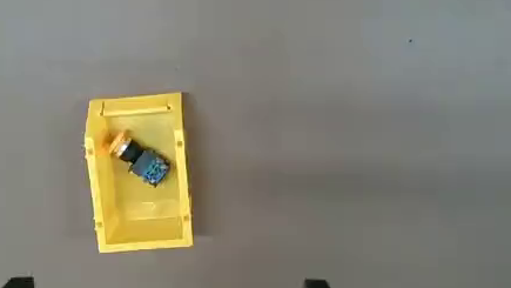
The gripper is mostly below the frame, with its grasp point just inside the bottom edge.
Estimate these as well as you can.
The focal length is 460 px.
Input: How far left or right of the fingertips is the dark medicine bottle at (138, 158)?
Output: left by 7.3 cm
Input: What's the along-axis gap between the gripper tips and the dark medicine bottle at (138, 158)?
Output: 42.5 cm
